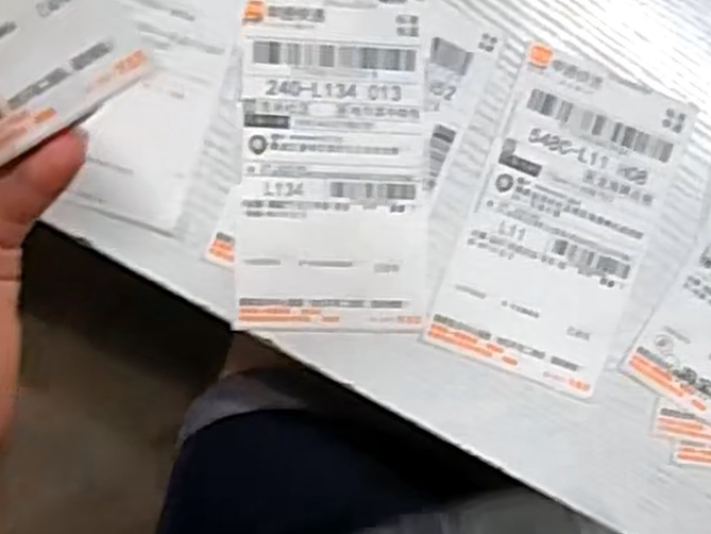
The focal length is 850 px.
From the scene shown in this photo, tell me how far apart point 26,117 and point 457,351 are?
0.174 meters

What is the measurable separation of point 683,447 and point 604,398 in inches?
1.61

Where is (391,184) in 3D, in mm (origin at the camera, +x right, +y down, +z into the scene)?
(18, -33, 346)

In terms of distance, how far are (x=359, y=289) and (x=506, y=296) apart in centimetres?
5.9

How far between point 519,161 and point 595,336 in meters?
0.079

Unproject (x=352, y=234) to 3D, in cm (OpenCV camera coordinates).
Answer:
(0.2, -1.3, 34.9)

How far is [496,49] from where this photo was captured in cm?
34.1

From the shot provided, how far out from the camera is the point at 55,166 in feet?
0.849

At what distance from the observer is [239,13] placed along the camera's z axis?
0.351 metres

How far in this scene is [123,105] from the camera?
35.2 cm

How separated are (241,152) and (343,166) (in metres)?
0.039

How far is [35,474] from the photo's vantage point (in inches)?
38.66

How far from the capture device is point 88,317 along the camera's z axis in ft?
3.283

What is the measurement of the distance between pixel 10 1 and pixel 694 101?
0.244 metres

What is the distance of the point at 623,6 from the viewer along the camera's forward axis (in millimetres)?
336

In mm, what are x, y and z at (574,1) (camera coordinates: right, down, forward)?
(91, -108, 338)

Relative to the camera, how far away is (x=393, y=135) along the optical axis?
0.347 m

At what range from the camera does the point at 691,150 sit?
33.4 centimetres
